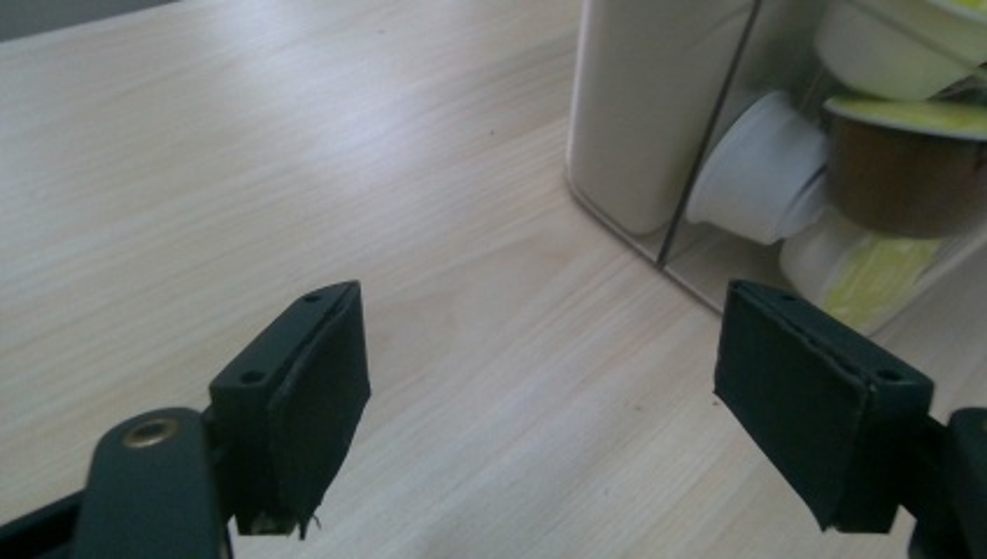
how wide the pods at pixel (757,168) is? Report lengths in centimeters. roughly 3.4 cm
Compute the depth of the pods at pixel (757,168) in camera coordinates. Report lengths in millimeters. roughly 159 mm
